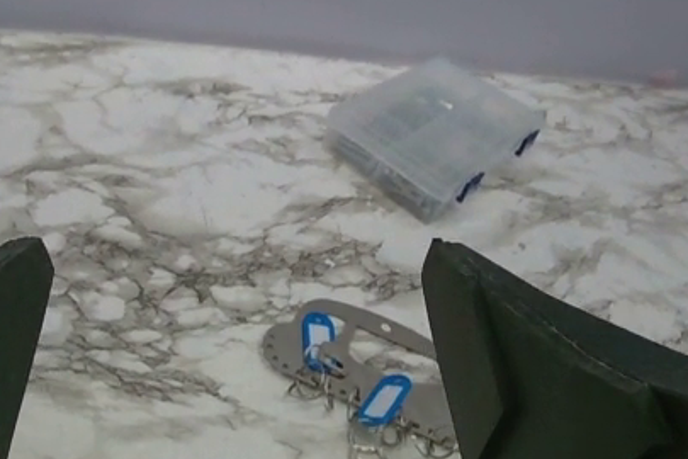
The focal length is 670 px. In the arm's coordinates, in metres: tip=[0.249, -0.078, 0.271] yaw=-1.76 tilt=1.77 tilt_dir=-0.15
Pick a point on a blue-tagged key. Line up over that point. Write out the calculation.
Blue-tagged key: at (389, 393)
Spot straight below the gripper: below the image
Gap right in the image ≈ 0.139 m
Gap up in the image ≈ 0.146 m
Image right, in the arm's axes = (cos(yaw), sin(yaw)) = (cos(-1.76), sin(-1.76)) = (-0.188, -0.982)
Image up, in the arm's axes = (-sin(yaw), cos(yaw)) = (0.982, -0.188)
Move = gap right · image right + gap up · image up = 0.139 · (-0.188, -0.982) + 0.146 · (0.982, -0.188) = (0.117, -0.164) m
Goal = tip + move = (0.249, -0.078) + (0.117, -0.164) = (0.366, -0.242) m
Distance to move = √(0.117² + (-0.164)²) = 0.201 m
Already lined up (within 0.02 m)? 0.201 ≥ 0.02, so no
